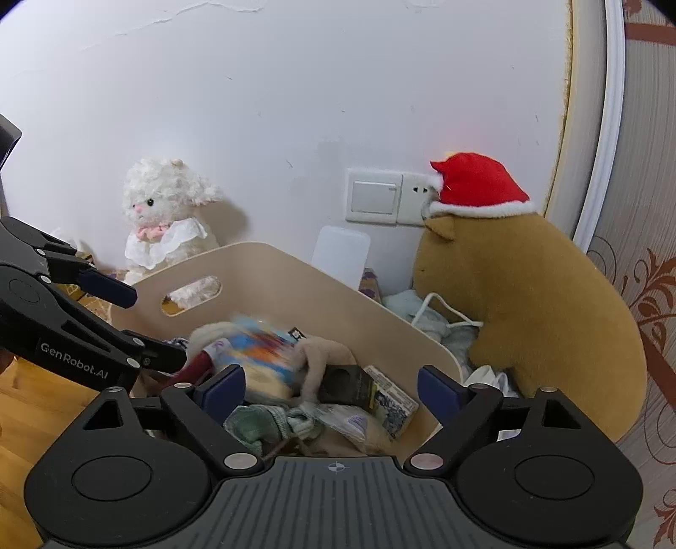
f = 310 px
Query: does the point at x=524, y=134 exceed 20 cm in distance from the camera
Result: yes
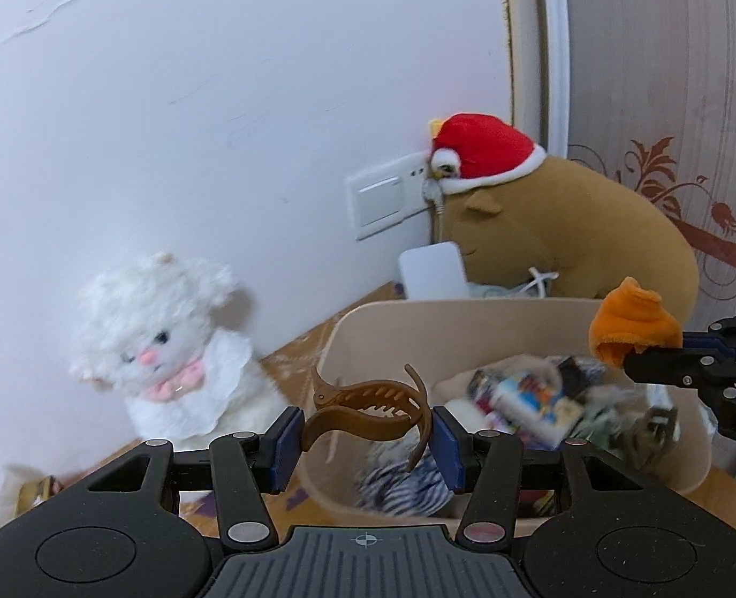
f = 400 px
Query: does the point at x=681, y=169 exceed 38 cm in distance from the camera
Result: yes
